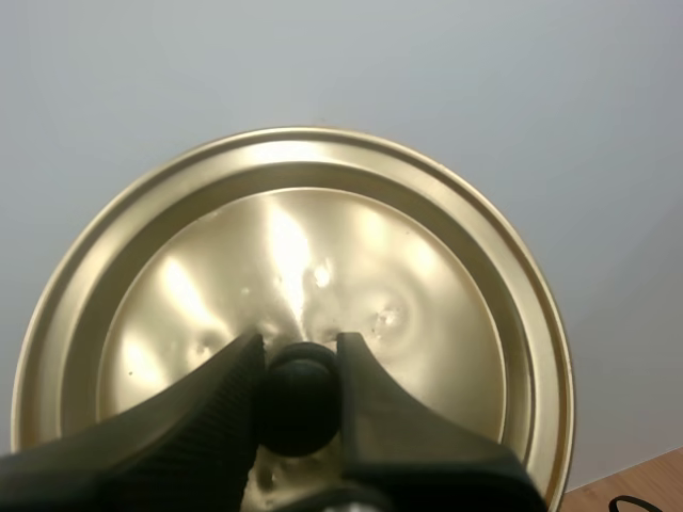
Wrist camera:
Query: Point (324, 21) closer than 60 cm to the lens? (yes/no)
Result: Yes
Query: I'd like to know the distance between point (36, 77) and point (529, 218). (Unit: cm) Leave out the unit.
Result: 44.2
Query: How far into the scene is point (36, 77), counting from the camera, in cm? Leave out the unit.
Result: 32.2
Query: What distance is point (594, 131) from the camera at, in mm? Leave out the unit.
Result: 384
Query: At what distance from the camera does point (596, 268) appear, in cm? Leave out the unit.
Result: 43.5
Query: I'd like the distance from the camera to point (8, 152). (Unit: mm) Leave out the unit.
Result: 336
